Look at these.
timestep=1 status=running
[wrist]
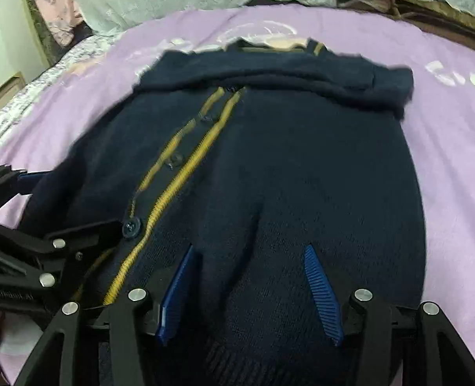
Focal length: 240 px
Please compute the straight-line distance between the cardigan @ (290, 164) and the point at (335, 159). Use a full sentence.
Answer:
The estimated distance from the point at (335, 159) to the cardigan @ (290, 164) is 1.2 in.
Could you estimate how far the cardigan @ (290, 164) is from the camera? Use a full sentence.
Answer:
As far as I can tell, the cardigan @ (290, 164) is 6.1 in from the camera.
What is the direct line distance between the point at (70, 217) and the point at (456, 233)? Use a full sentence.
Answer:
The distance of the point at (70, 217) from the point at (456, 233) is about 10.8 in.
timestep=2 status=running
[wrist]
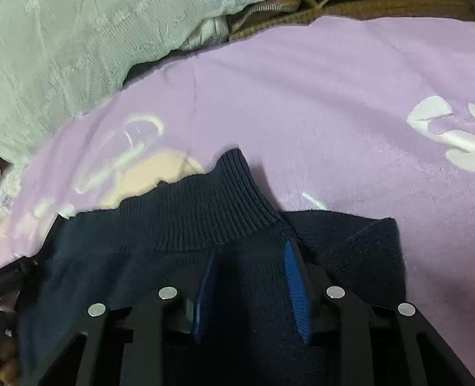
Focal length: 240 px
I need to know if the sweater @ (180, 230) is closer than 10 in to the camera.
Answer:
yes
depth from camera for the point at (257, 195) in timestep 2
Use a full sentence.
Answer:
Along the camera's viewing axis, the point at (257, 195) in timestep 2 is 5.5 in out.
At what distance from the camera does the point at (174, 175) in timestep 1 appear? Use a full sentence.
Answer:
The camera sees the point at (174, 175) in timestep 1 at a depth of 5.9 in.
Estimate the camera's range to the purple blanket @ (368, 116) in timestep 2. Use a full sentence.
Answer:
The picture puts the purple blanket @ (368, 116) in timestep 2 at a depth of 5.7 in.
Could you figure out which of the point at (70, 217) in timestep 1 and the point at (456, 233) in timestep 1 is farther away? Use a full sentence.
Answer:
For the point at (70, 217) in timestep 1 versus the point at (456, 233) in timestep 1, the deeper object is the point at (70, 217) in timestep 1.
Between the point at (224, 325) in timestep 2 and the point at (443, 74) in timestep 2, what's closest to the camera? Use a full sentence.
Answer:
Comparing how far the point at (224, 325) in timestep 2 and the point at (443, 74) in timestep 2 are from the camera, the nearer is the point at (224, 325) in timestep 2.
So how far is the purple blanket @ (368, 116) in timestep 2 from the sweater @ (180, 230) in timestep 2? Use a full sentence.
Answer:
Taking depth into account, the purple blanket @ (368, 116) in timestep 2 and the sweater @ (180, 230) in timestep 2 are 5.8 in apart.
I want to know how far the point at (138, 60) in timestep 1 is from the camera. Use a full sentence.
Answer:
Looking through the camera, the point at (138, 60) in timestep 1 is about 15.2 in away.
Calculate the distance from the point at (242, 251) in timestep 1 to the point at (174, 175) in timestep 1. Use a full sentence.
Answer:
Measured point to point, the point at (242, 251) in timestep 1 and the point at (174, 175) in timestep 1 are 2.7 in apart.
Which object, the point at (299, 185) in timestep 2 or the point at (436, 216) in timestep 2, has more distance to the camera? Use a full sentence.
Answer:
When the point at (299, 185) in timestep 2 and the point at (436, 216) in timestep 2 are compared by camera distance, the farther is the point at (299, 185) in timestep 2.
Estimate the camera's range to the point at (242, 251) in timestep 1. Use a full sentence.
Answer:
The distance from the camera to the point at (242, 251) in timestep 1 comes out to 4.7 in.
